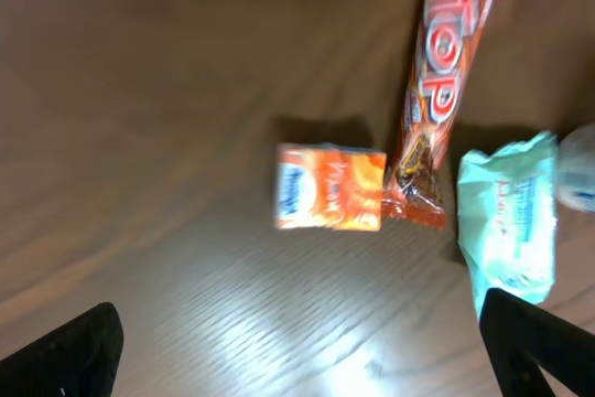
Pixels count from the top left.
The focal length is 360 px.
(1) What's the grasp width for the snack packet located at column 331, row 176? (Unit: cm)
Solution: 7.2 centimetres
